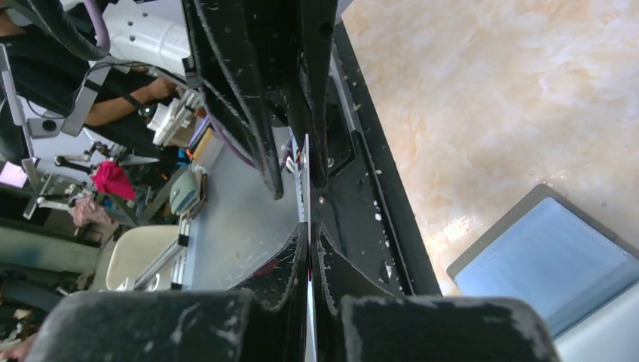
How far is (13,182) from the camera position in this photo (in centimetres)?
301.8

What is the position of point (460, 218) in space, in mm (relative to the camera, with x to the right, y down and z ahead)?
(127, 32, 293)

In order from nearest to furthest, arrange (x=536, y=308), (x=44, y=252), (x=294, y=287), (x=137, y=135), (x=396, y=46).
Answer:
1. (x=294, y=287)
2. (x=536, y=308)
3. (x=396, y=46)
4. (x=137, y=135)
5. (x=44, y=252)

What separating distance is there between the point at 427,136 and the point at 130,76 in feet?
4.460

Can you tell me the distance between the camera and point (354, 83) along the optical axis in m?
0.507

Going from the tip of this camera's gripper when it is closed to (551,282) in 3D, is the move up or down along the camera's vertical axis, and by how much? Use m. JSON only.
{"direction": "down", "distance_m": 0.044}

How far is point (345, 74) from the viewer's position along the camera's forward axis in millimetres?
538

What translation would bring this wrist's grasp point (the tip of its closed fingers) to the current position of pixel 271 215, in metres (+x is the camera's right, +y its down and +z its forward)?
(-0.074, 0.031, 0.378)

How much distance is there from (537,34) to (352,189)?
0.246 metres

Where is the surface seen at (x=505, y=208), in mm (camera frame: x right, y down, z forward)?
(153, 21, 267)

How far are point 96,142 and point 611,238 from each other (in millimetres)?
3157

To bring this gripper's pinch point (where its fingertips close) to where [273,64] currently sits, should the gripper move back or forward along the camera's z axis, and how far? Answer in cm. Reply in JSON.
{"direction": "forward", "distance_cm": 4.1}

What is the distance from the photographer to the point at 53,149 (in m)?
2.518

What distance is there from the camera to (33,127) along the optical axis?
2.089ft

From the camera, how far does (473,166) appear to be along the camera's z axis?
0.302 m

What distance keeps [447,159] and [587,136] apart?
0.369 feet

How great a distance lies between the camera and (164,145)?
1350 mm

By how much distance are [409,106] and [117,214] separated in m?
3.378

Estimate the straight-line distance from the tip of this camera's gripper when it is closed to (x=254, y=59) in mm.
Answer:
82

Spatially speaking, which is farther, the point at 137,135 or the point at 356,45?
the point at 137,135

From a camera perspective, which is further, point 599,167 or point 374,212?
point 374,212

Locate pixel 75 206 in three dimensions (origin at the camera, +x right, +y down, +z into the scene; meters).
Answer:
(-2.103, 0.198, 2.777)

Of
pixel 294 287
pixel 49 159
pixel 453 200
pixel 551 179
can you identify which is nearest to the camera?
pixel 294 287

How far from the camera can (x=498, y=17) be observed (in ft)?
1.122

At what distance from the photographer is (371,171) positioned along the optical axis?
409 mm

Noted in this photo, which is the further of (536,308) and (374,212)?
(374,212)

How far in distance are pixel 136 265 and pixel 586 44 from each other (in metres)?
1.475
